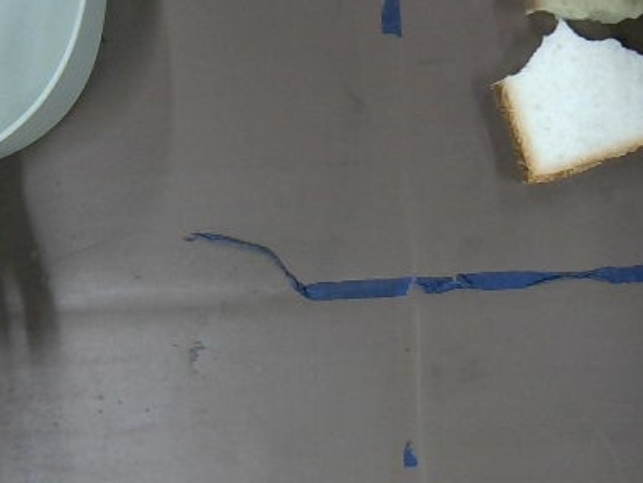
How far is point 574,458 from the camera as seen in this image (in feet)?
1.397

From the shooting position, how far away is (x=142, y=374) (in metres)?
0.436

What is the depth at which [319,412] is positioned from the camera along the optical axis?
1.418 ft

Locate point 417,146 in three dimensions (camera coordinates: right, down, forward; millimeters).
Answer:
(52, -51, 425)

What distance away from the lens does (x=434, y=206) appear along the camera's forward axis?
0.426 m

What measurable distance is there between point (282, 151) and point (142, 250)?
0.094m

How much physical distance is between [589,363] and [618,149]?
0.384 feet

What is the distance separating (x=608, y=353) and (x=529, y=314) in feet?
0.162

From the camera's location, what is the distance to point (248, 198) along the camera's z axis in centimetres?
43.0

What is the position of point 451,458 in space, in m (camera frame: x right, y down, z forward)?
(0.073, 0.121, 0.429)

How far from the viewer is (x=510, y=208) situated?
424 mm

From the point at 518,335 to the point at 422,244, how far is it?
0.241 ft

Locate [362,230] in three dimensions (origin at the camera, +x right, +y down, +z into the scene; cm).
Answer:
(2.2, -0.6, 42.8)

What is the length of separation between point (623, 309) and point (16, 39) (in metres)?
0.357

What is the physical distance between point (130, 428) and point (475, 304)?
7.98 inches

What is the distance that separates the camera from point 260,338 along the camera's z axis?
432mm

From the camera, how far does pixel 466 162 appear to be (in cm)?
42.4

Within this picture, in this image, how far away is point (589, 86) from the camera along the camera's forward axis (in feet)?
1.328
